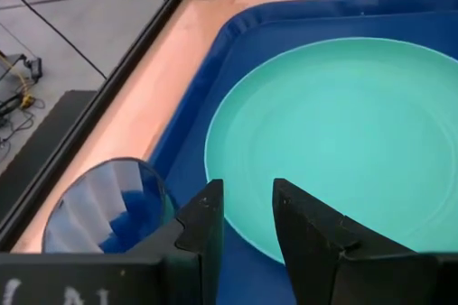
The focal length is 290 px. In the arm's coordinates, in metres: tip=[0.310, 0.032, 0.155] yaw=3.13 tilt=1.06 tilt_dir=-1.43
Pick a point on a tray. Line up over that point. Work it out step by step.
Tray: pixel (449, 19)
Spot straight below the gripper: (290, 293)
Gap right in the picture ≈ 0.227 m
Gap up in the picture ≈ 0.273 m
Picture right, in the arm's axes = (cos(yaw), sin(yaw)) = (cos(3.13), sin(3.13)) = (-1.000, 0.012)
Picture up, in the arm's axes = (-sin(yaw), cos(yaw)) = (-0.012, -1.000)
Move = gap right · picture right + gap up · picture up = 0.227 · (-1.000, 0.012) + 0.273 · (-0.012, -1.000) = (-0.230, -0.270) m
Goal = tip + move = (0.310, 0.032) + (-0.230, -0.270) = (0.080, -0.238) m
Distance to move = √((-0.230)² + (-0.270)²) = 0.355 m
Lined up before moving (within 0.02 m)? 0.355 ≥ 0.02, so no
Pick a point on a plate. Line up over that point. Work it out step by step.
Plate: pixel (362, 118)
Spot straight below the gripper: (290, 293)
Gap right in the picture ≈ 0.096 m
Gap up in the picture ≈ 0.153 m
Picture right, in the arm's axes = (cos(yaw), sin(yaw)) = (cos(3.13), sin(3.13)) = (-1.000, 0.012)
Picture up, in the arm's axes = (-sin(yaw), cos(yaw)) = (-0.012, -1.000)
Move = gap right · picture right + gap up · picture up = 0.096 · (-1.000, 0.012) + 0.153 · (-0.012, -1.000) = (-0.098, -0.152) m
Goal = tip + move = (0.310, 0.032) + (-0.098, -0.152) = (0.212, -0.120) m
Distance to move = √((-0.098)² + (-0.152)²) = 0.181 m
Lined up before moving (within 0.02 m)? 0.181 ≥ 0.02, so no
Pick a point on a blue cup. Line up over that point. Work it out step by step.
Blue cup: pixel (116, 205)
Spot straight below the gripper: (290, 293)
Gap right in the picture ≈ -0.123 m
Gap up in the picture ≈ 0.058 m
Picture right, in the arm's axes = (cos(yaw), sin(yaw)) = (cos(3.13), sin(3.13)) = (-1.000, 0.012)
Picture up, in the arm's axes = (-sin(yaw), cos(yaw)) = (-0.012, -1.000)
Move = gap right · picture right + gap up · picture up = -0.123 · (-1.000, 0.012) + 0.058 · (-0.012, -1.000) = (0.122, -0.059) m
Goal = tip + move = (0.310, 0.032) + (0.122, -0.059) = (0.432, -0.027) m
Distance to move = √(0.122² + (-0.059)²) = 0.136 m
Lined up before moving (within 0.02 m)? 0.136 ≥ 0.02, so no
